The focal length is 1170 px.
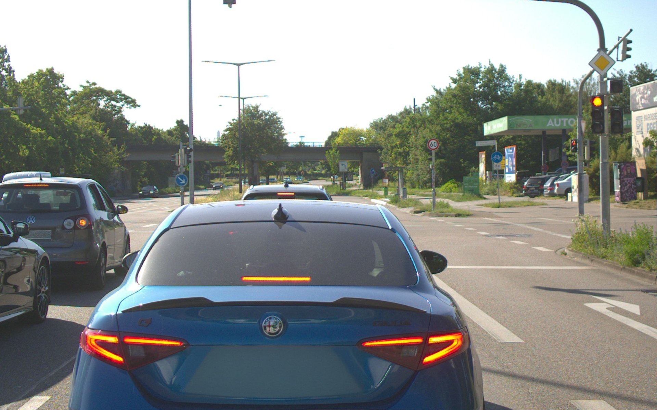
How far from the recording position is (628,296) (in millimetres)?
16298

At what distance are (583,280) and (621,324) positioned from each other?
18.4 feet

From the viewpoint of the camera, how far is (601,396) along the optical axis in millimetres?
8448

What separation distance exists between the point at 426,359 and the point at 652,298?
12216mm

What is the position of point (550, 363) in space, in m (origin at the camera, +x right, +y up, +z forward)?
(1.92, -1.38, 10.00)

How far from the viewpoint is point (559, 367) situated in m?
9.79

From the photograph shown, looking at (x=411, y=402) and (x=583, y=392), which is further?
(x=583, y=392)

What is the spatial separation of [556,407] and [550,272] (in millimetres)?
12115

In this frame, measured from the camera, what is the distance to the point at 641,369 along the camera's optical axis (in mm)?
9722

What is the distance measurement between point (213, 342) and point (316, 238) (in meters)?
0.79

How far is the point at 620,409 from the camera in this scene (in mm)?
8050

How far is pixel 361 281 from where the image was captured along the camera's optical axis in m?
5.03

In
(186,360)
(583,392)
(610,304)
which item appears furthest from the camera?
(610,304)

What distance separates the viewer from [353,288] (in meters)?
4.70

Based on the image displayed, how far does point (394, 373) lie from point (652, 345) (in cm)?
733

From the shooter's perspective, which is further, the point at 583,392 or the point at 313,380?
the point at 583,392

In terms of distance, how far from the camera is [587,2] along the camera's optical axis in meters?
24.6

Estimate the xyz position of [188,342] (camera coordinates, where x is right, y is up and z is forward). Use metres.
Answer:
(-0.54, -0.55, 4.58)

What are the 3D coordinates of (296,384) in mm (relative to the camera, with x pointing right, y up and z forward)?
(-119, -723, 4647)

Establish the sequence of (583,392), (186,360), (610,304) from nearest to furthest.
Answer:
(186,360) < (583,392) < (610,304)

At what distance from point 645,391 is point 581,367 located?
107cm

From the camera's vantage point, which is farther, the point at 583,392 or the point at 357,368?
the point at 583,392

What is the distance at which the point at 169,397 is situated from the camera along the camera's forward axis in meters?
4.62
